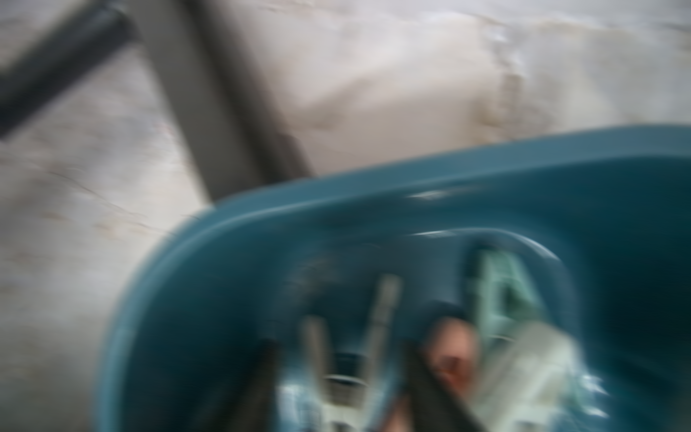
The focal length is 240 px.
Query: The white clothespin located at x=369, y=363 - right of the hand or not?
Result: yes
